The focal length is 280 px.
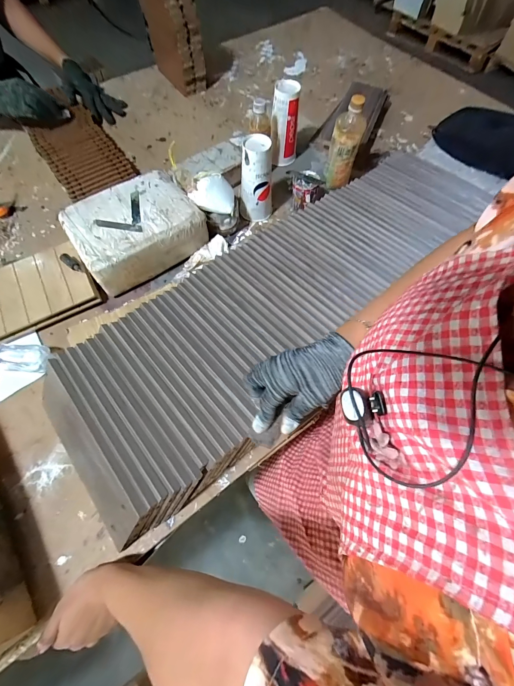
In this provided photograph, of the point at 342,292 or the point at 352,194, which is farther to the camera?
the point at 352,194

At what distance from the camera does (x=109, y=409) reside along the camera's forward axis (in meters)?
0.434

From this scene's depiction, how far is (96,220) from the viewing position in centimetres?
59.6

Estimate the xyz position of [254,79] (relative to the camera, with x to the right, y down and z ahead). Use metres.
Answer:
(-0.008, -0.927, 1.003)

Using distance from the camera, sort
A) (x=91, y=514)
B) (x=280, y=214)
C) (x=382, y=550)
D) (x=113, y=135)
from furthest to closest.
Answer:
(x=113, y=135) > (x=280, y=214) > (x=91, y=514) > (x=382, y=550)

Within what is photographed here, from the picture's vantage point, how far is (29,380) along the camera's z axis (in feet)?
1.813

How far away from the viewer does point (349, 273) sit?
1.712 ft

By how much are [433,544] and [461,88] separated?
1.431 meters

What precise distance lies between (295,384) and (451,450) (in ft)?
0.629

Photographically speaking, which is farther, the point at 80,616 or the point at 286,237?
the point at 286,237

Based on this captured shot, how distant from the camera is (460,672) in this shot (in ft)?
0.417

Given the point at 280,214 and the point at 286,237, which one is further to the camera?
the point at 280,214

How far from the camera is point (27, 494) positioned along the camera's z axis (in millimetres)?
466

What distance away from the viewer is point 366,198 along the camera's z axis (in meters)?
0.617

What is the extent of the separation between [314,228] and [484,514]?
1.782ft

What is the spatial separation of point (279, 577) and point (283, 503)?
0.817 m

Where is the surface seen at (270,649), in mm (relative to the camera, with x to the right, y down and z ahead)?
(8, 192, 178)

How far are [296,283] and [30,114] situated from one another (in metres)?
0.851

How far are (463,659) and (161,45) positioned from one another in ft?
4.476

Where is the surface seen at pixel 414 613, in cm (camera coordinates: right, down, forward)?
(8.4, 14.5, 15.2)

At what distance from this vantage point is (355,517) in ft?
0.647

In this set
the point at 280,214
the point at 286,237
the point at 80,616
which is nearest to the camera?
the point at 80,616

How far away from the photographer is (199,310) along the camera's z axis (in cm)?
50.1
